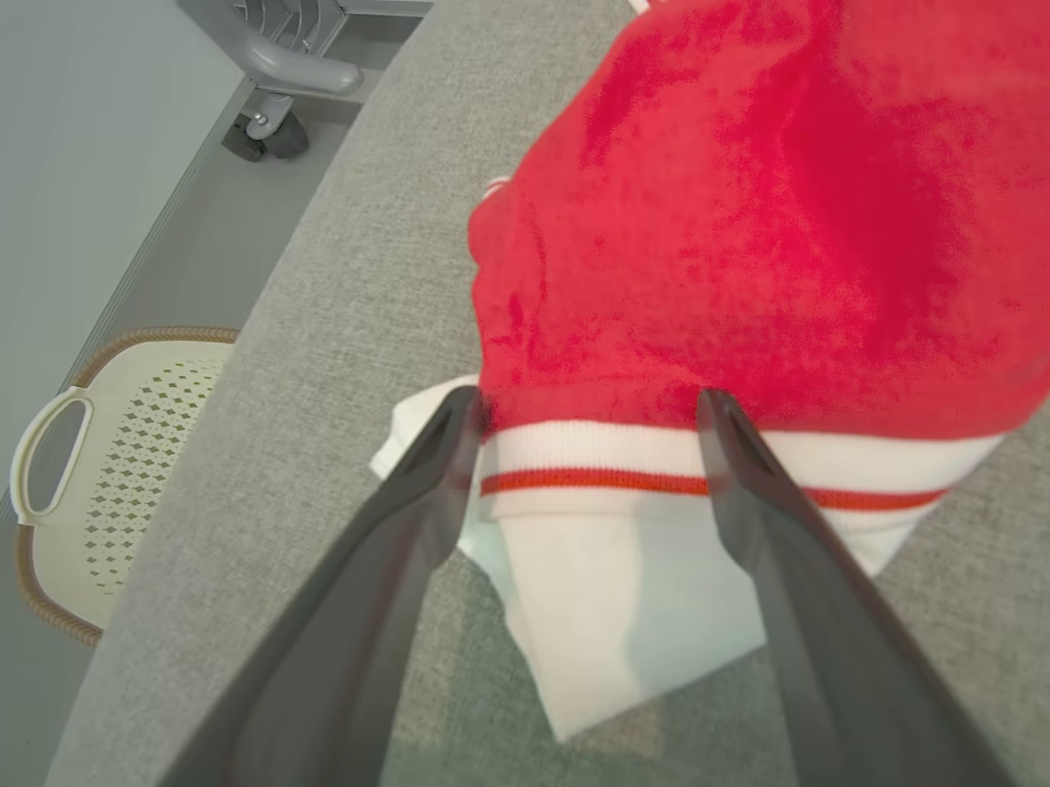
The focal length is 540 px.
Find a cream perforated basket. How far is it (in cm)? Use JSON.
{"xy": [137, 437], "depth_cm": 49.5}
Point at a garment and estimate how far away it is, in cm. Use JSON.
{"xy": [804, 219], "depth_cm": 10.0}
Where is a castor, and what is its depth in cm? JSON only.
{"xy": [267, 131], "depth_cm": 64.3}
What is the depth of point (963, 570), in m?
0.093
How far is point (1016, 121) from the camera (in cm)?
7.9
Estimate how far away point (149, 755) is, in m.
0.128
